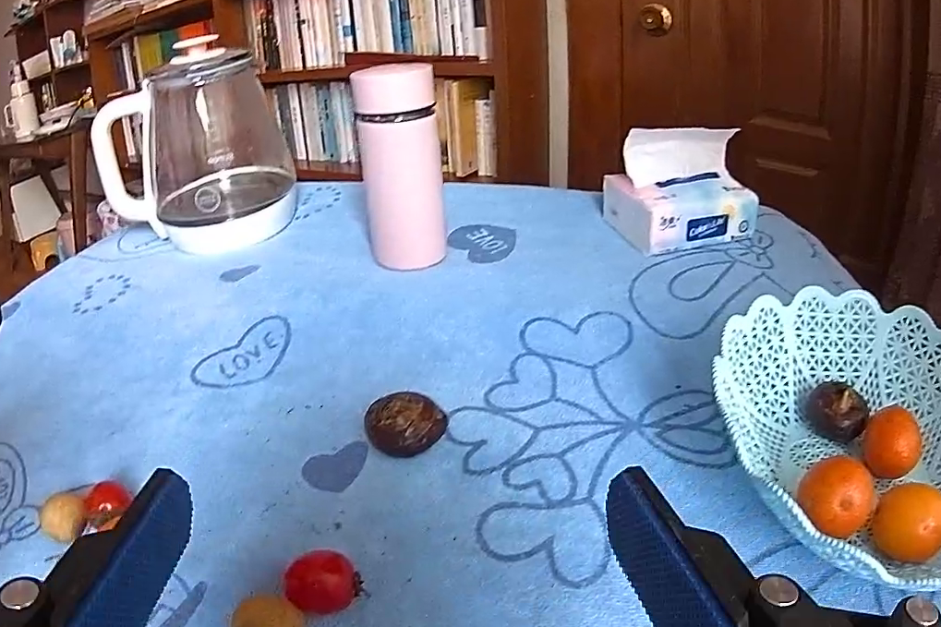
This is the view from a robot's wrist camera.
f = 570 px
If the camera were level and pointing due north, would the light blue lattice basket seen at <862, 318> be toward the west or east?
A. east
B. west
A. east
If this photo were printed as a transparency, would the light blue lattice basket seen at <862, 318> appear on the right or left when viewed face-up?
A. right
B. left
A. right
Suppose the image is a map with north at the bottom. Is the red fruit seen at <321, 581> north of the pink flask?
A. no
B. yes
B. yes
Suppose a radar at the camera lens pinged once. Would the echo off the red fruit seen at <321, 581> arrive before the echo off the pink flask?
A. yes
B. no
A. yes
